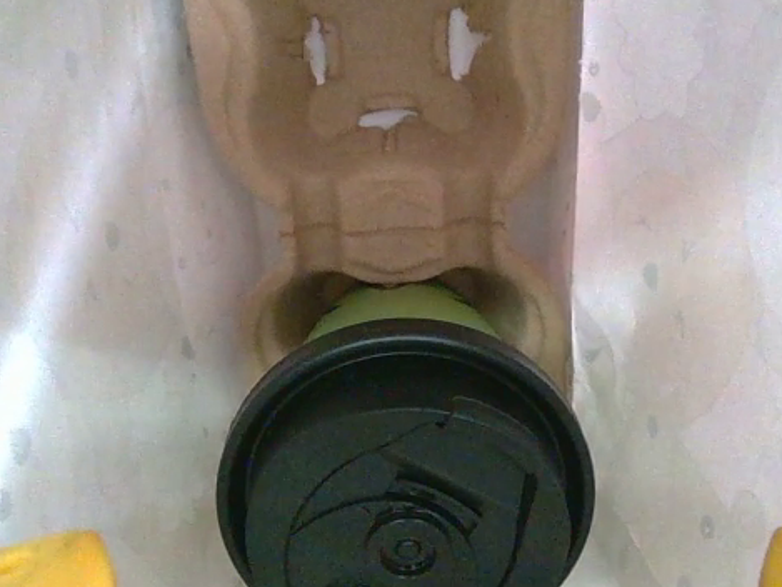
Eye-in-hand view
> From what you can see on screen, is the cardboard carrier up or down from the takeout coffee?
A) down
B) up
B
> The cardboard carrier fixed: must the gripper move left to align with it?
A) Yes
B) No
A
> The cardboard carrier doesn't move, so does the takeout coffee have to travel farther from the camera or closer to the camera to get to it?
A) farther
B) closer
A
